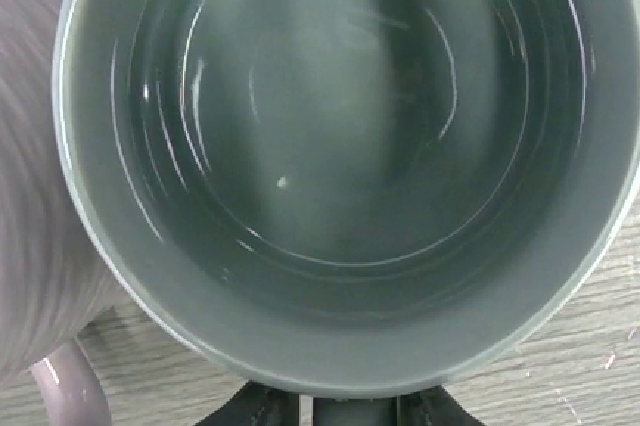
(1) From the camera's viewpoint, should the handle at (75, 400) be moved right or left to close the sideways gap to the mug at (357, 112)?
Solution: right
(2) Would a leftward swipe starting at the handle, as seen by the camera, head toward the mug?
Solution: no
